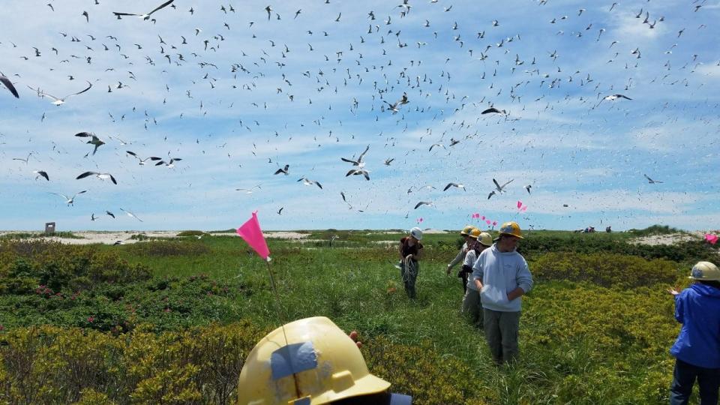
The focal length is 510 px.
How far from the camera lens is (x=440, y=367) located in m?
5.64

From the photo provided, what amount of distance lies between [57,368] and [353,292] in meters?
8.10

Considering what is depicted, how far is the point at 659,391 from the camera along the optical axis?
20.0ft

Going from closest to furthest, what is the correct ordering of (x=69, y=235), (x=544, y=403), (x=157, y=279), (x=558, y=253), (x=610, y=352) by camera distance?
(x=544, y=403), (x=610, y=352), (x=157, y=279), (x=558, y=253), (x=69, y=235)

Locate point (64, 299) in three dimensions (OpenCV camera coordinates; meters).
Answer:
(-6.73, 2.21, 11.56)

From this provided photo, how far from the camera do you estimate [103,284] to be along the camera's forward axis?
14.4 metres

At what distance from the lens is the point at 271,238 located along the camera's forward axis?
4512cm

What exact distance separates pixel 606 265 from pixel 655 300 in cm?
548

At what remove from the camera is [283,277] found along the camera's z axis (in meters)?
16.0

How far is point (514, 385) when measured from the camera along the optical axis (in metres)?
6.08

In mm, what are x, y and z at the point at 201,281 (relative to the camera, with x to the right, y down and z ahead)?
(-4324, 2157, 13852)

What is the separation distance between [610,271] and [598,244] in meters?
11.1

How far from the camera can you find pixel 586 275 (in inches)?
663

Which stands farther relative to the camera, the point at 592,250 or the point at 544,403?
the point at 592,250

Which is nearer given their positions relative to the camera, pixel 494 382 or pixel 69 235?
pixel 494 382

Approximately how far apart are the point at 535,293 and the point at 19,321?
38.1ft

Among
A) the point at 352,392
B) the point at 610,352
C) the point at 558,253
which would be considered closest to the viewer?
the point at 352,392

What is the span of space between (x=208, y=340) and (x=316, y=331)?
162 inches

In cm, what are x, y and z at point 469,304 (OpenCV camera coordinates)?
(208, 195, 966)

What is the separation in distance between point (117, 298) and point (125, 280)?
255cm

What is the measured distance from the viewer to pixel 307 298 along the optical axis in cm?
1205

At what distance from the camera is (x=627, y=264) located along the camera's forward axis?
1814 cm
